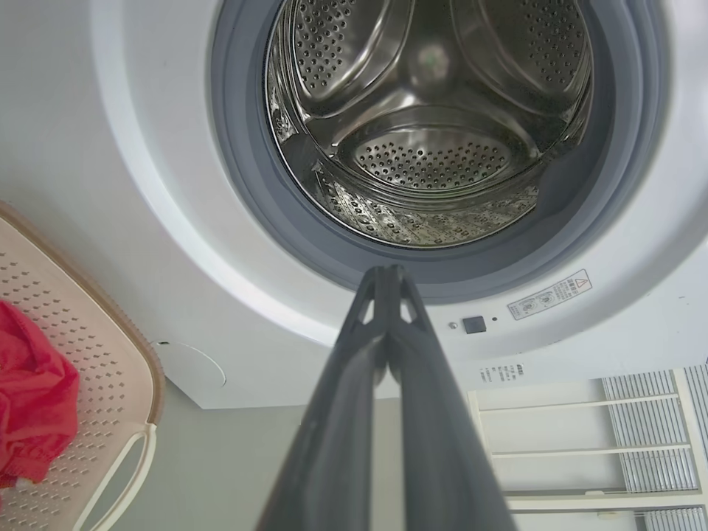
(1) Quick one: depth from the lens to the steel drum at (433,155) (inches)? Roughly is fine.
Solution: 27 in.
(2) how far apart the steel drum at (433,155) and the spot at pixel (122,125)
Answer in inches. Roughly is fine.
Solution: 20 in.
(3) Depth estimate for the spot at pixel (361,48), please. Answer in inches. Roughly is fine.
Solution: 24 in.
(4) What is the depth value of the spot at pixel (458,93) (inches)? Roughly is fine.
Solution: 24 in.
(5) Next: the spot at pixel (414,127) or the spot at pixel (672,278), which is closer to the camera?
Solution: The spot at pixel (672,278).
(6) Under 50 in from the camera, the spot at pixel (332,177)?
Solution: Yes.
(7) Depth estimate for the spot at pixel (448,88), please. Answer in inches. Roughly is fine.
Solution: 24 in.
